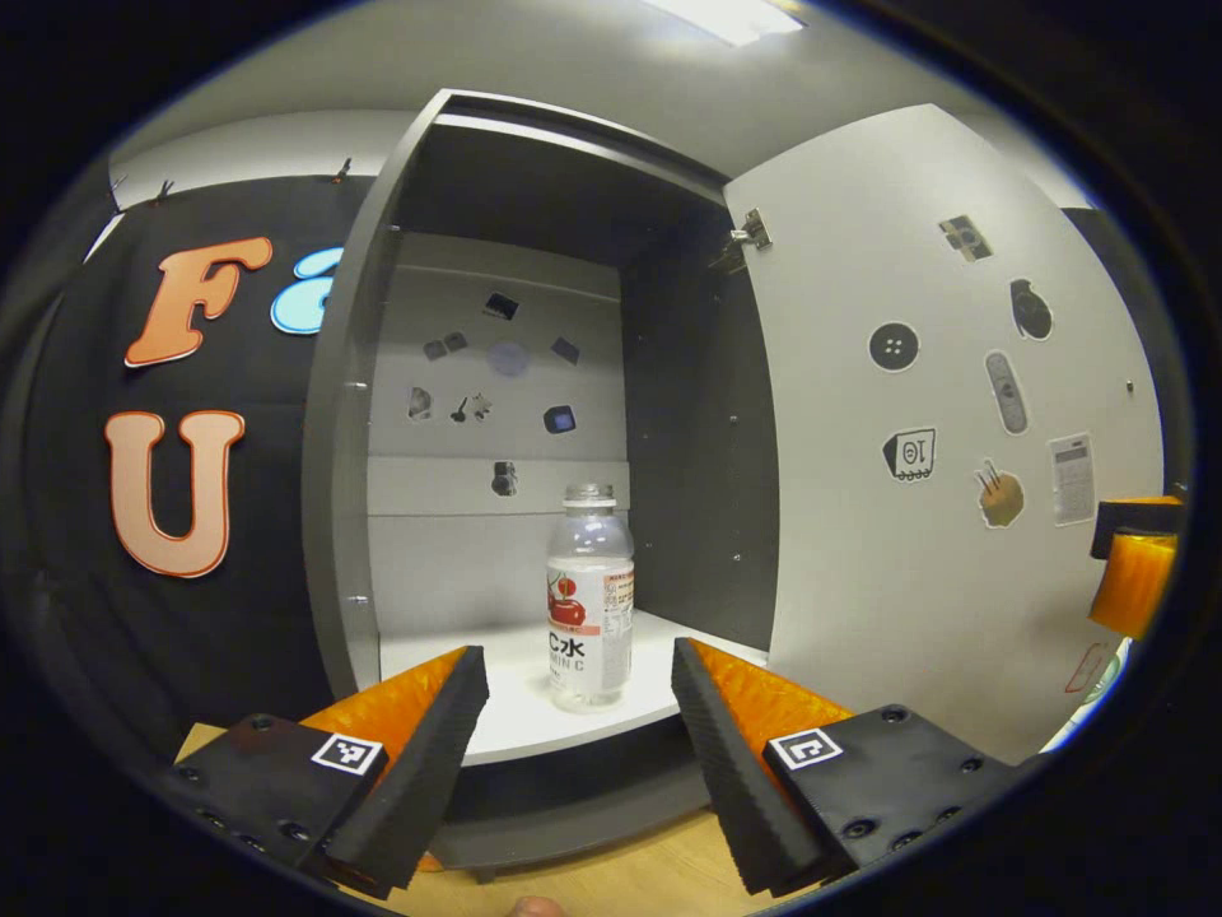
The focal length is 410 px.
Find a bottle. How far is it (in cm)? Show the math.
Position in the image: (591, 545)
Edge pixels: (547, 597), (633, 597)
Size in the image = 633 - 547 = 86 px
Actual size ≈ 6.0 cm
Depth = focal length · actual size / size in the image = 410 · 6.0 / 86 = 28.6 cm
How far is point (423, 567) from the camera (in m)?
0.452
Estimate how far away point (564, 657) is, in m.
0.265
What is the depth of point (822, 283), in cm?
27.7
